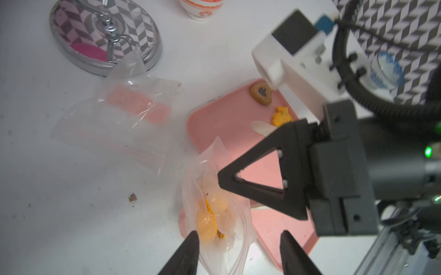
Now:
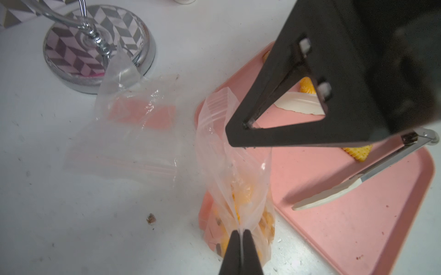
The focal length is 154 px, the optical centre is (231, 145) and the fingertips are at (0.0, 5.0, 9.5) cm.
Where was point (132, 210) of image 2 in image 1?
[116, 187]
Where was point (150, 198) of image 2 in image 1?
[134, 179]
